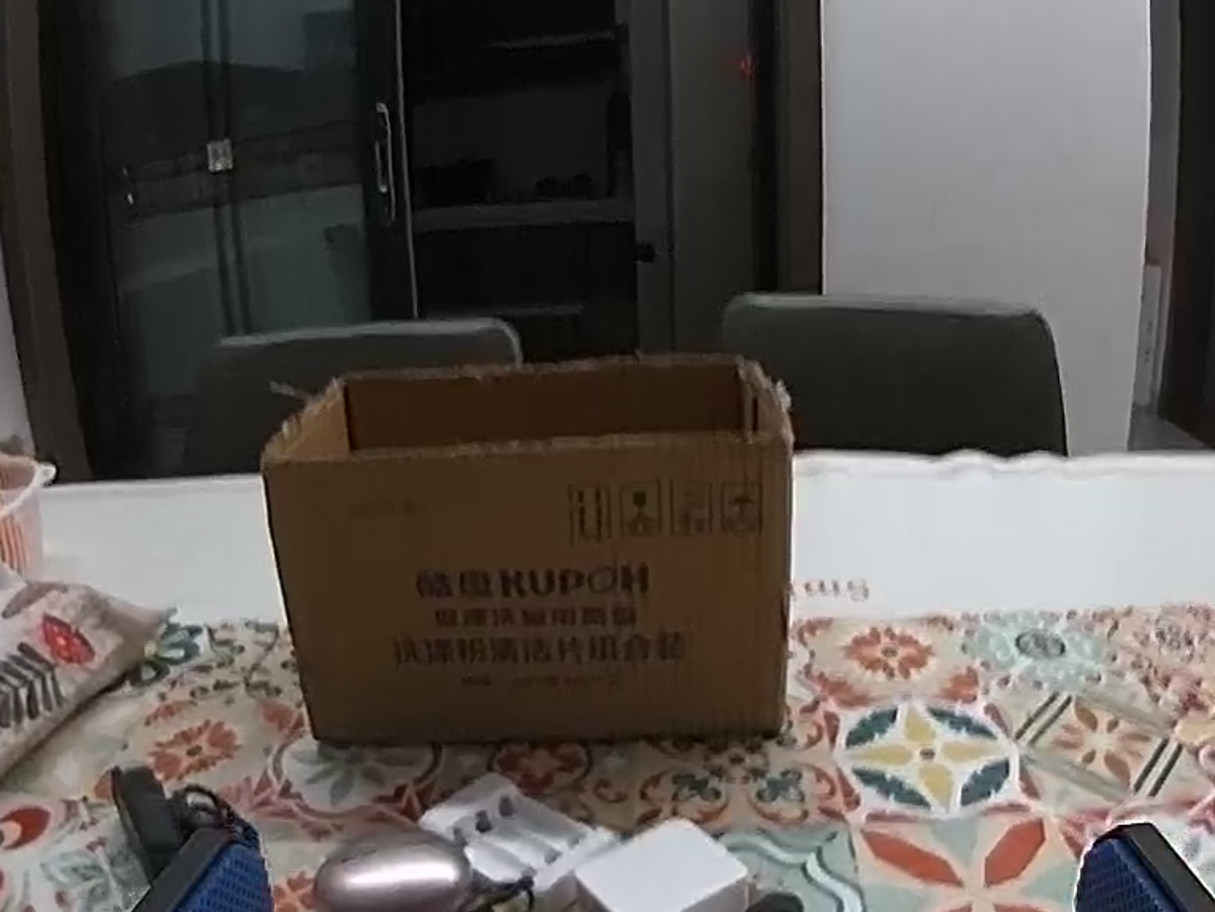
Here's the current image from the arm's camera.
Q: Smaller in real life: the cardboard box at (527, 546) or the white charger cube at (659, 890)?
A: The white charger cube.
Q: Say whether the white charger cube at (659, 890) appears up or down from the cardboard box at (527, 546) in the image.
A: Down.
